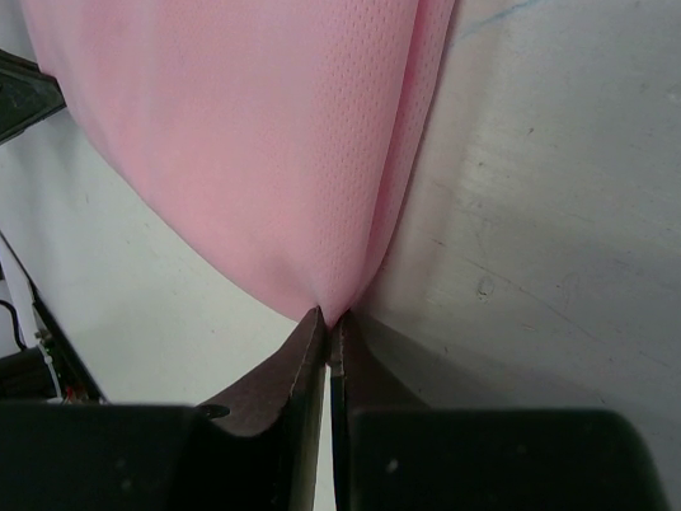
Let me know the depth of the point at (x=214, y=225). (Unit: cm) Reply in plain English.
It's 17.2cm away.
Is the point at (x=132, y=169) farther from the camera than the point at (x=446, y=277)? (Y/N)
Y
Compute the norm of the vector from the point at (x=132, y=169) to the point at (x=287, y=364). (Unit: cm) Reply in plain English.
It's about 14.2cm.
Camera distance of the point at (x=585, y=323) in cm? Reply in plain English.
9.4cm.
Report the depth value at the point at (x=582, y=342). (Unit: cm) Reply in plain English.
Looks like 9.6cm.
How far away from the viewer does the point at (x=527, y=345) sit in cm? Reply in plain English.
That's 10.5cm.
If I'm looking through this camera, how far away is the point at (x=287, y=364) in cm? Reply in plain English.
Estimated at 10.0cm.
